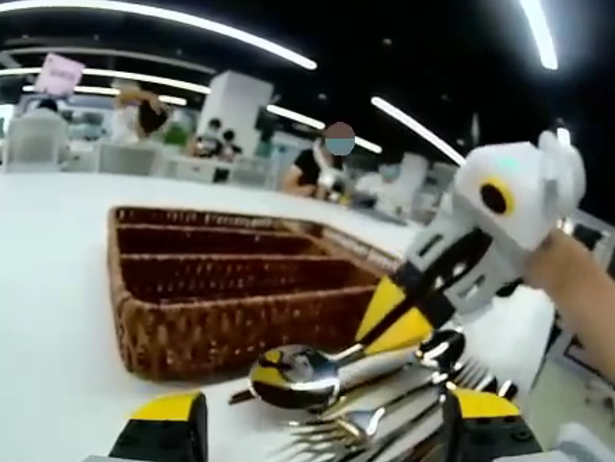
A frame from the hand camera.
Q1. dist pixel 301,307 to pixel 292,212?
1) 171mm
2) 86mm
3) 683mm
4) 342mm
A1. 3) 683mm

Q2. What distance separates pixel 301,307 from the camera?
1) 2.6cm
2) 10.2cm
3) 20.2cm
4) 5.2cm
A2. 3) 20.2cm

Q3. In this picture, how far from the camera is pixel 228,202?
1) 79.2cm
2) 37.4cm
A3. 1) 79.2cm

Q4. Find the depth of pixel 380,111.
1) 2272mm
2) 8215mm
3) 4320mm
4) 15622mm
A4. 3) 4320mm

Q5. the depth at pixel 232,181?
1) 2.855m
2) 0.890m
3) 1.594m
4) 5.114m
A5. 1) 2.855m

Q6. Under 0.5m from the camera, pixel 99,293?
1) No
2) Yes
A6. 2) Yes

